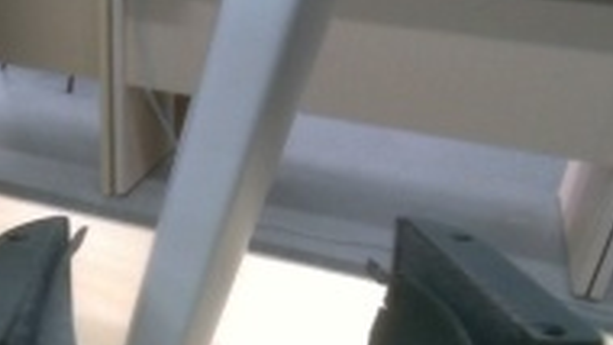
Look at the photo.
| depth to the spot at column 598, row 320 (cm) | 166 |
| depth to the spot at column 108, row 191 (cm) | 190 |
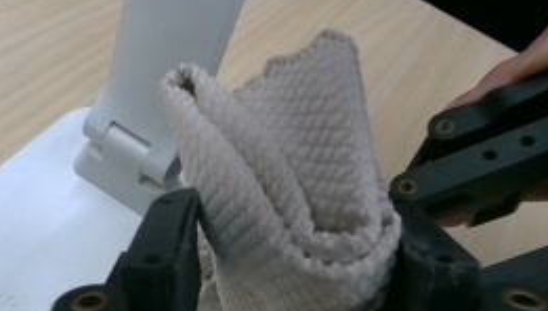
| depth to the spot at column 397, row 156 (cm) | 28 |
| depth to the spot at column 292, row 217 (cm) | 9 |
